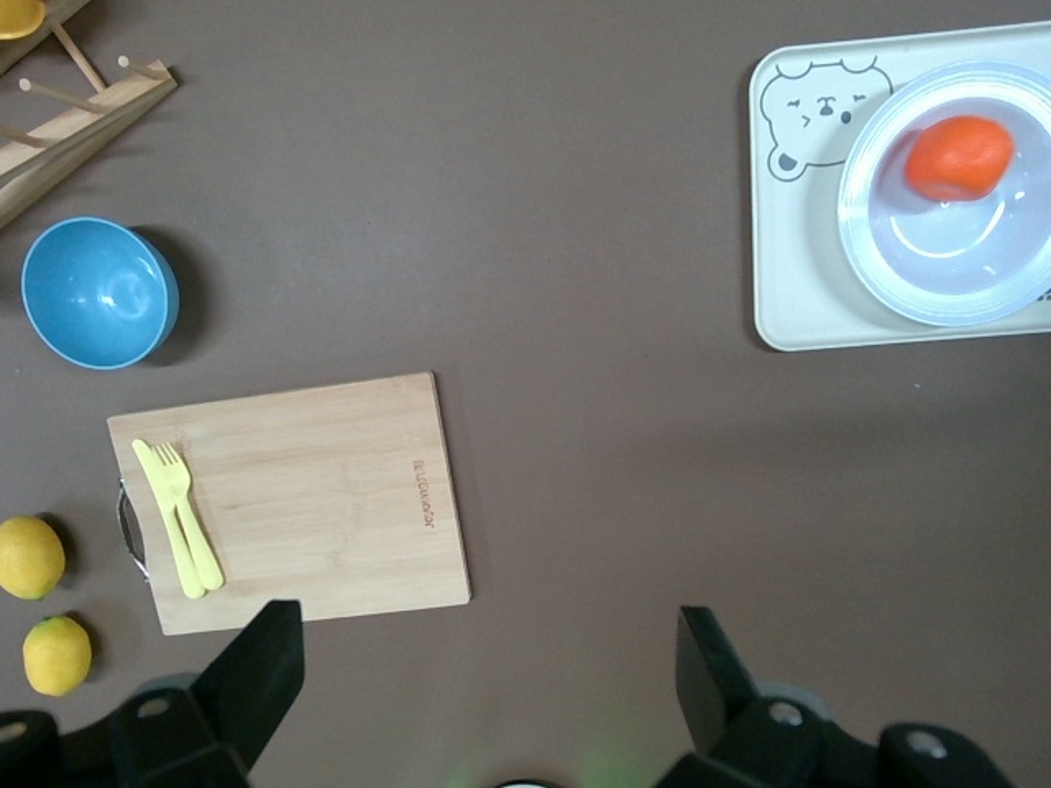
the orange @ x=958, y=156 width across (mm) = 74
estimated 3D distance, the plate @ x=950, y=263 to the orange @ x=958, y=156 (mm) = 100
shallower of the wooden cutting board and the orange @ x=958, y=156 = orange
